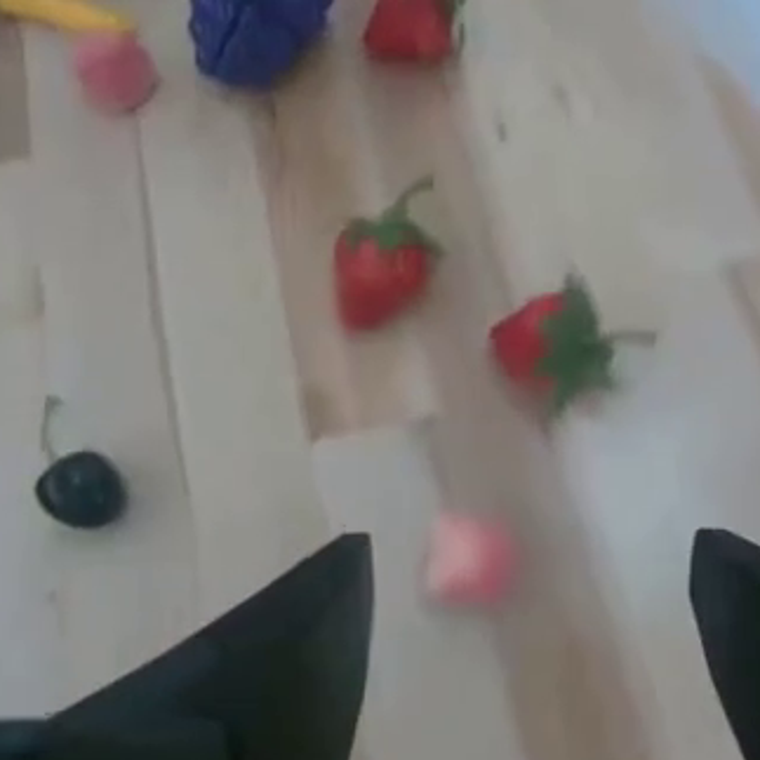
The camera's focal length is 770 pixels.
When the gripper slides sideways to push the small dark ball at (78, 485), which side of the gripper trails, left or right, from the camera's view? right
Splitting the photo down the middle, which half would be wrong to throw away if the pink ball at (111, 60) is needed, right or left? left
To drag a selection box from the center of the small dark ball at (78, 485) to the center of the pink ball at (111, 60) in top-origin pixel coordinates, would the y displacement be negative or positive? negative
